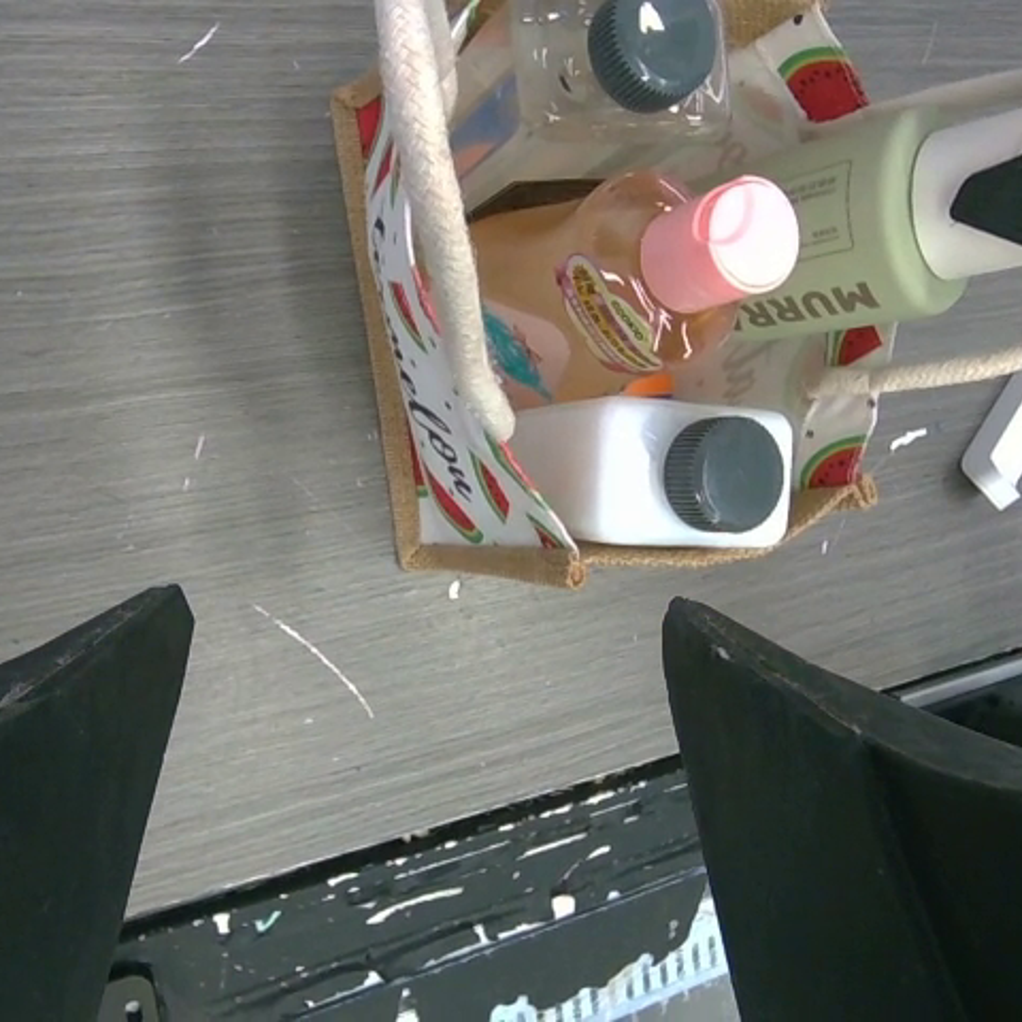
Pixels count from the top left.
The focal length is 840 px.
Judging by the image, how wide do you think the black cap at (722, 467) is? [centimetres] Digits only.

3.7

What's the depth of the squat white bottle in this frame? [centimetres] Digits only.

25.2

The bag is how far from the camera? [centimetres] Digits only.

31.9

